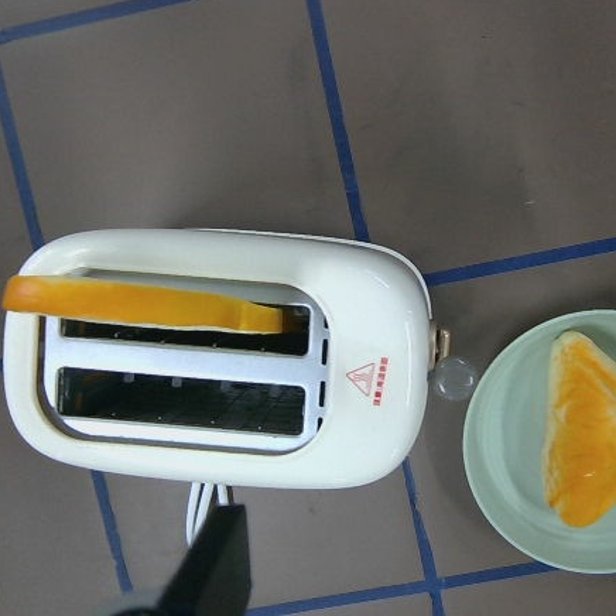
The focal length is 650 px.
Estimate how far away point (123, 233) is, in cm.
34.4
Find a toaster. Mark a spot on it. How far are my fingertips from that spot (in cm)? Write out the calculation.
Where the fingertips would meet: at (443, 518), depth ≈ 16.0 cm
Toaster: at (314, 404), depth ≈ 34.1 cm
Ahead = object depth - fingertip depth = 34.1 - 16.0 = 18.1 cm
Right of the fingertips ≈ -5.5 cm
Down from the fingertips ≈ 0.9 cm
Distance = √(ahead² + right² + down²) = √(18.1² + (-5.5)² + 0.9²) = 18.9 cm
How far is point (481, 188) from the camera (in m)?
0.486
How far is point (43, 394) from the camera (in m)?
0.345
